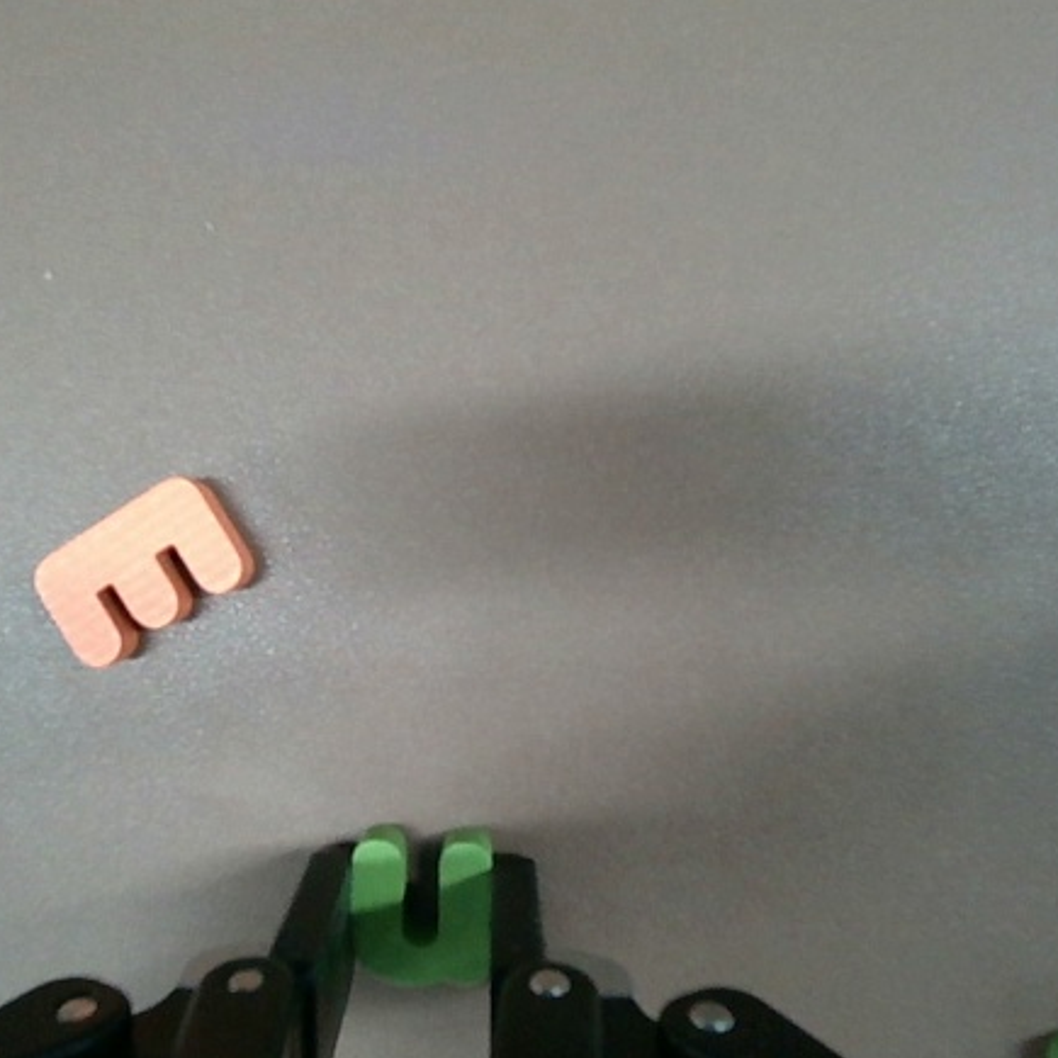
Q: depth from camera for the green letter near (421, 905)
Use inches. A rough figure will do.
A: 6 inches
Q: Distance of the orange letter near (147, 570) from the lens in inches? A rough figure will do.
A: 6 inches
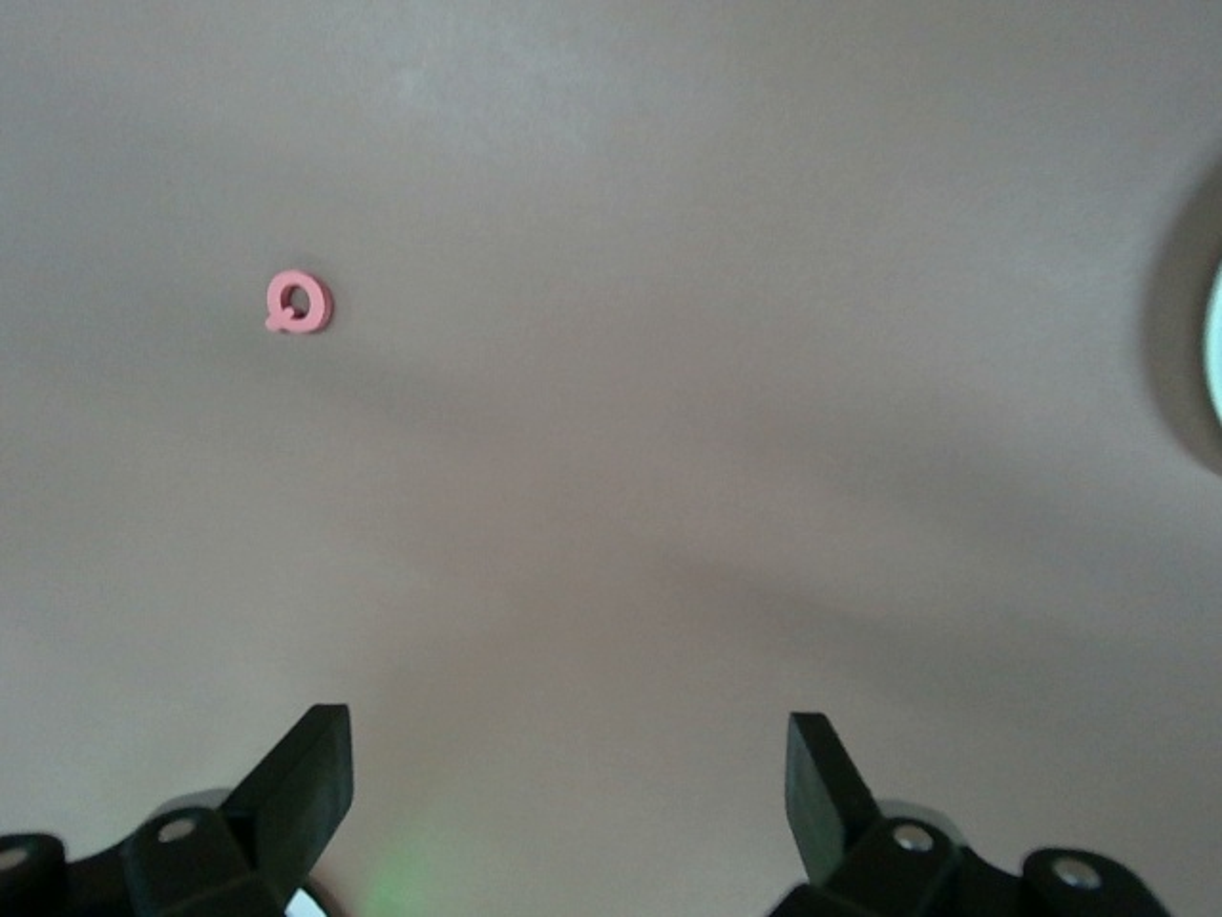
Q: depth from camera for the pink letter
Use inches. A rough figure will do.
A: 16 inches
